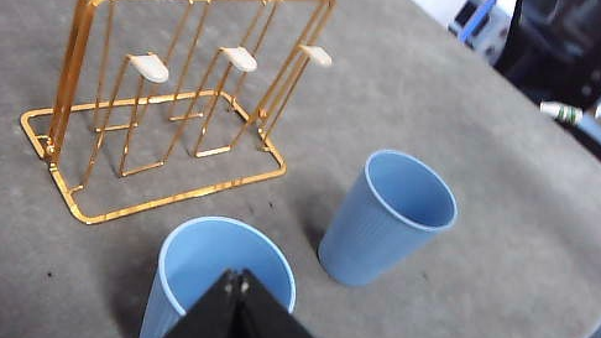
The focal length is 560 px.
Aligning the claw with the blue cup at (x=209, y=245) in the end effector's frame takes 2 cm left and 10 cm down.
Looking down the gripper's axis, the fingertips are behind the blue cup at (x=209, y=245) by 21 cm.
